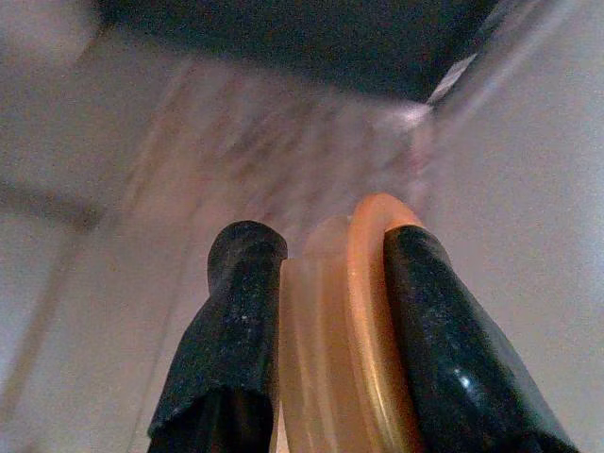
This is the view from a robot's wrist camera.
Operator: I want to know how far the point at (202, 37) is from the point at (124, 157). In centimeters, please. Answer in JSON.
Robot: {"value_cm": 29.9}
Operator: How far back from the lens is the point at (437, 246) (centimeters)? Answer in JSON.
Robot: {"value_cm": 8.0}
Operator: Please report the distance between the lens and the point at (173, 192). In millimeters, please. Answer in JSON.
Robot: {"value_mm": 792}
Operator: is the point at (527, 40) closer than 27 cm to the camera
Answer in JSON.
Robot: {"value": false}
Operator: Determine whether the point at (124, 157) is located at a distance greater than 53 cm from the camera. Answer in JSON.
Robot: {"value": true}
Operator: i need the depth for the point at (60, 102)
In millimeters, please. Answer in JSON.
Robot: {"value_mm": 814}
